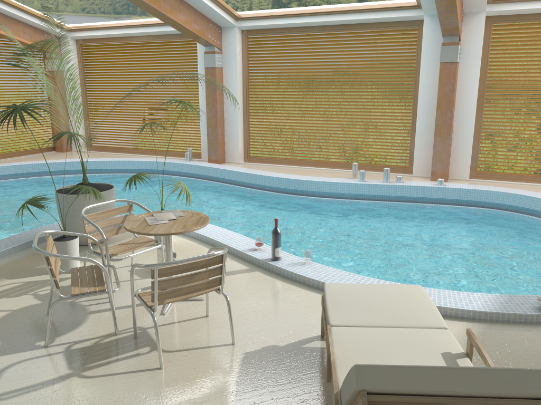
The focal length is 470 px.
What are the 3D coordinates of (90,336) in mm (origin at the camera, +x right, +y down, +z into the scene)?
(-1350, 1002, 3507)

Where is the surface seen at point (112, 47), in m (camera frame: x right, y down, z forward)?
(-4.20, -4.11, 12.43)

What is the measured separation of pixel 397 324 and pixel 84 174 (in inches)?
160

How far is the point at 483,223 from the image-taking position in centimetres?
718

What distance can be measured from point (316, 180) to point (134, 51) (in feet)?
21.5

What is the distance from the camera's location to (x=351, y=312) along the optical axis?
293 centimetres

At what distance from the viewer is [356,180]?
874cm

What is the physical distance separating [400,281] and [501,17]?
19.6ft

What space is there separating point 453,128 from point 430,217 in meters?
2.38

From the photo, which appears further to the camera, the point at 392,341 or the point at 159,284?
the point at 159,284

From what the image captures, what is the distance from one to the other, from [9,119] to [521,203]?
23.9 feet

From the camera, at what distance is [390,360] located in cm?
241

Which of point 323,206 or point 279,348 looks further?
point 323,206

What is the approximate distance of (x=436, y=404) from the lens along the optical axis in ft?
5.43

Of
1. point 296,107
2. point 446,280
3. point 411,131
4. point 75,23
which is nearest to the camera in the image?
point 446,280

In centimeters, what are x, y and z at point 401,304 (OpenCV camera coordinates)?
(85, 66, 302)

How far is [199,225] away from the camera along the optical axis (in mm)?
3771

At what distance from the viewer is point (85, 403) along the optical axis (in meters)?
2.77

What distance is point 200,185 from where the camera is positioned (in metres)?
9.95

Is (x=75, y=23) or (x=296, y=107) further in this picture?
(x=75, y=23)

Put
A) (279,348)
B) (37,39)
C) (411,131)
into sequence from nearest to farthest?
(279,348)
(411,131)
(37,39)

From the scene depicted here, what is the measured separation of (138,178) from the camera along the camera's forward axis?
5283mm

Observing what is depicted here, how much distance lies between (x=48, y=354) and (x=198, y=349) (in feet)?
3.42
